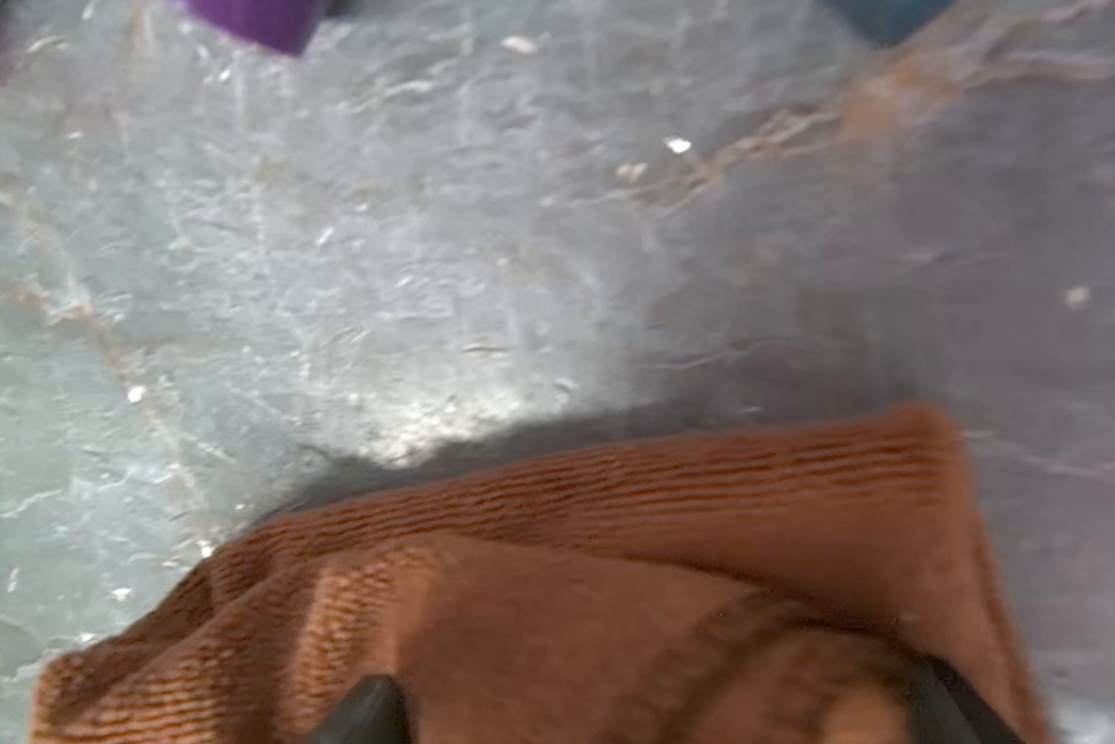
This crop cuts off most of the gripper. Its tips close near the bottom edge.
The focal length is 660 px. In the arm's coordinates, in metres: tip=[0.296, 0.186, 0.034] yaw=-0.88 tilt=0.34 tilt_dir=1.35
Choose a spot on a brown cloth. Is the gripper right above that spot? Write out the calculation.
Brown cloth: at (641, 617)
Spot straight below the gripper: (684, 642)
Gap right in the image: about -0.001 m
Gap up in the image: about 0.020 m
Image right, in the arm's axes = (cos(yaw), sin(yaw)) = (cos(-0.88), sin(-0.88)) = (0.637, -0.771)
Image up, in the arm's axes = (-sin(yaw), cos(yaw)) = (0.771, 0.637)
Move = gap right * image right + gap up * image up = -0.001 * (0.637, -0.771) + 0.020 * (0.771, 0.637) = (0.015, 0.014) m
Goal = tip + move = (0.296, 0.186) + (0.015, 0.014) = (0.311, 0.200) m
Length of the move = sqrt(0.015^2 + 0.014^2) = 0.021 m
Lined up (within 0.02 m)? 0.021 >= 0.02, so no
